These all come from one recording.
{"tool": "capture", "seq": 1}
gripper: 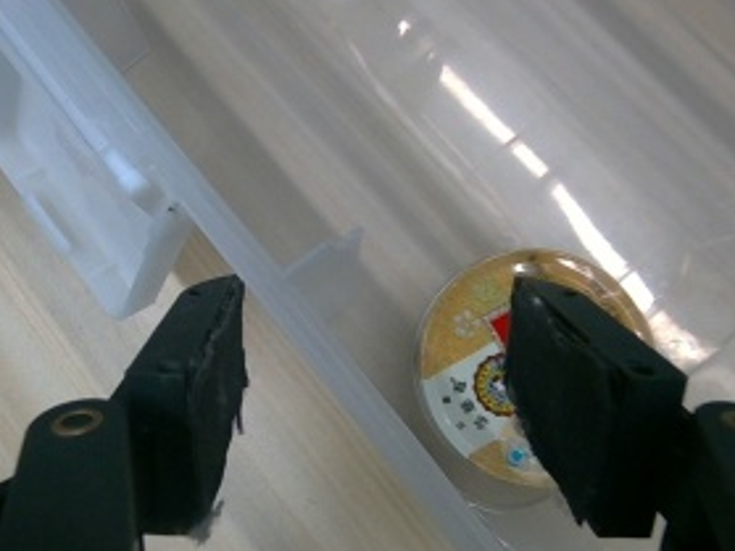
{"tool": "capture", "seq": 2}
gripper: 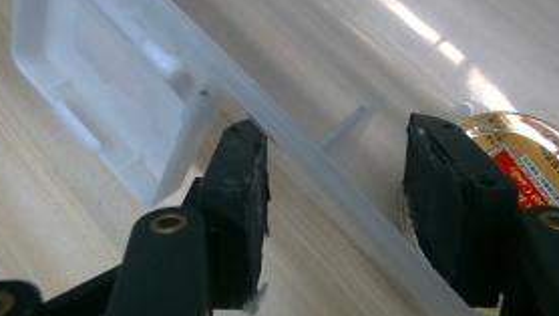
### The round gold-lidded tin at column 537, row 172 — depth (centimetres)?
14.3 cm

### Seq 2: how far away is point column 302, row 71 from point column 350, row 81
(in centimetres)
2.1 cm

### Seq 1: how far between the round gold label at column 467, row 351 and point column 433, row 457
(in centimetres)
4.4 cm

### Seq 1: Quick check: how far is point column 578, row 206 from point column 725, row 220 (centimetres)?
5.2 cm

